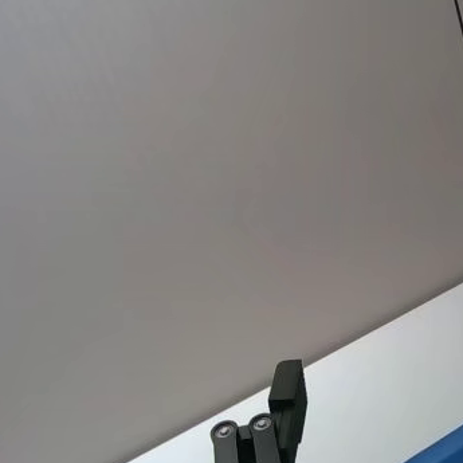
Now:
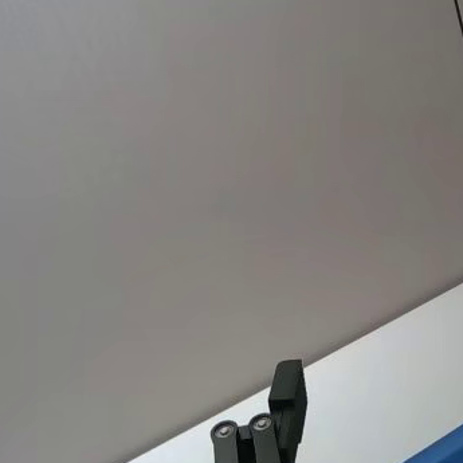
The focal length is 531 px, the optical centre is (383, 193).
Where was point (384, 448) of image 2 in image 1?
[386, 448]
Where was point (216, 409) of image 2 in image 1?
[217, 409]
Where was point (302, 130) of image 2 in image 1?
[303, 129]
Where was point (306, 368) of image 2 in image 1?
[306, 368]
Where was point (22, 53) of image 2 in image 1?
[22, 50]
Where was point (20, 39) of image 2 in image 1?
[20, 37]
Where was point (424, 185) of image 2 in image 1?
[425, 184]
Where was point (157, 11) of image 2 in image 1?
[158, 9]
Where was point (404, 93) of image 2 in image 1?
[405, 91]
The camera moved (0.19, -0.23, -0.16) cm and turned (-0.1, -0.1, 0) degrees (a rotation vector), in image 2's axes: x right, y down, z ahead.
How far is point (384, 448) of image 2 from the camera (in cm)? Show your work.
Match in image 1: (386, 448)
Lens distortion: small
With the camera's turn undone = (386, 448) rotated by (0.1, 0.1, 0) degrees = (387, 447)
Shift in x = 387 - 384 = 3 px, too small to triangulate
Estimated depth ≈ 41.6 cm
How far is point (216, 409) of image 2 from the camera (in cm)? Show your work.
Match in image 1: (217, 409)
Lens distortion: small
With the camera's turn undone = (217, 409) rotated by (0.1, 0.1, 0) degrees = (218, 408)
Shift in x = 218 - 216 = 2 px, too small to triangulate
Estimated depth ≈ 52.2 cm
